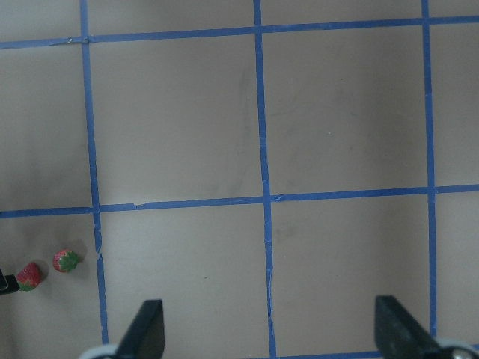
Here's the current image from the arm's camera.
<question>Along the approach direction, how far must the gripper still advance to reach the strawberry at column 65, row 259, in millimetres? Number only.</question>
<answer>300</answer>
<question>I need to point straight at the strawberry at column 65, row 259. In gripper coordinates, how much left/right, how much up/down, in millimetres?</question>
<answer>left by 252; down by 82</answer>
